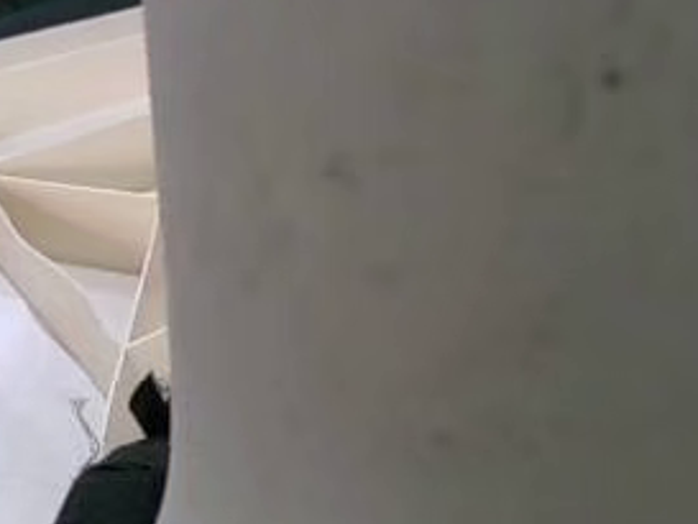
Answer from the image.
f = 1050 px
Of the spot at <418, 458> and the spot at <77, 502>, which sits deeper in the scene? The spot at <77, 502> is the more distant one.
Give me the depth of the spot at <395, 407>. I'd estimate 56 mm.
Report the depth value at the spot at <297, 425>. Close to 60 mm.
